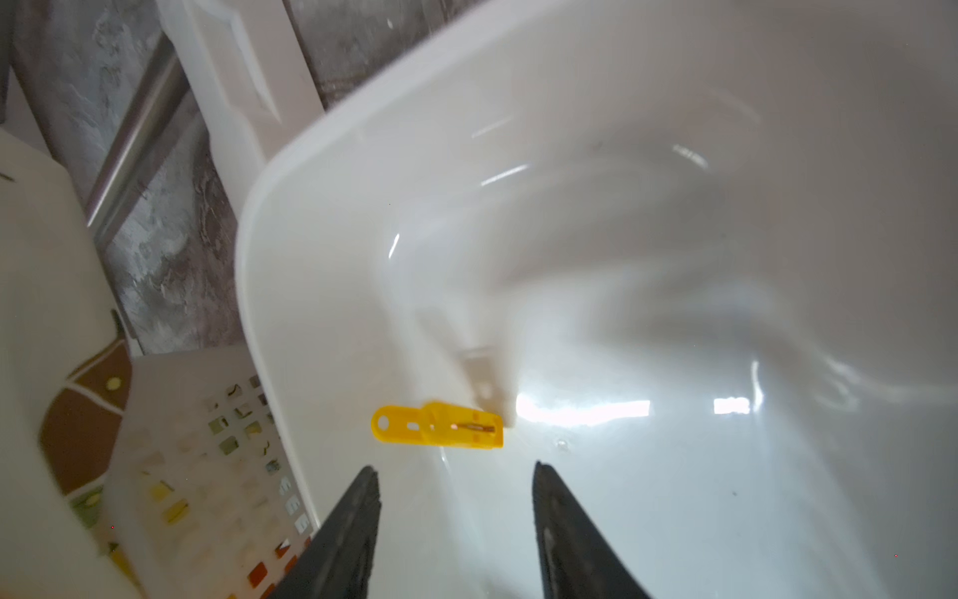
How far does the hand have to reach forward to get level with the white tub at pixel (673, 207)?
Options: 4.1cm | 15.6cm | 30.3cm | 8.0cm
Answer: 4.1cm
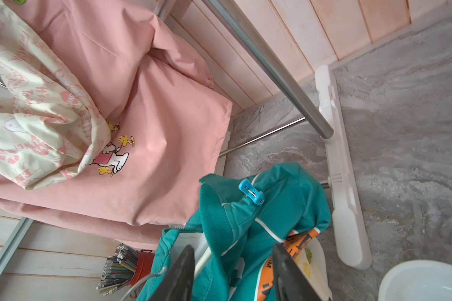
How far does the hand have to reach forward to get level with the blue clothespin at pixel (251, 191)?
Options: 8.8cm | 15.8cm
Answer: 8.8cm
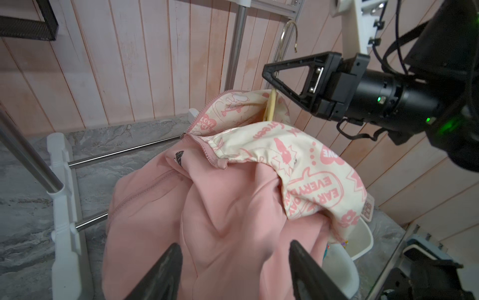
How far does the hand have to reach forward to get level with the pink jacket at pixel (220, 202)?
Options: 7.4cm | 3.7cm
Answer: 7.4cm
